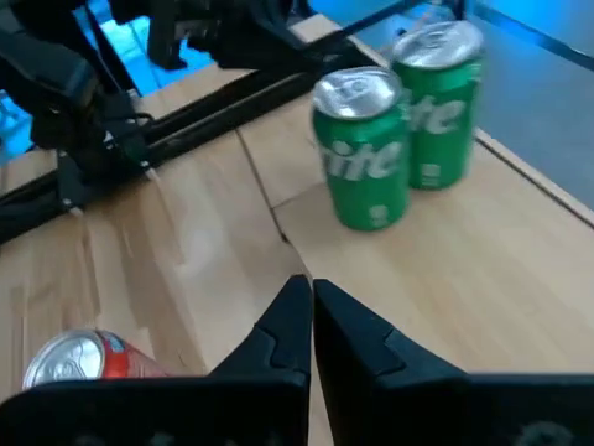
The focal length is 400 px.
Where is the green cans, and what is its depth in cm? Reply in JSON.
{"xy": [404, 118], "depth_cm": 26.0}
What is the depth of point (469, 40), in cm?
26.4
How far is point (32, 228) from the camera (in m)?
0.527
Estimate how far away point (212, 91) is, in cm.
61.5
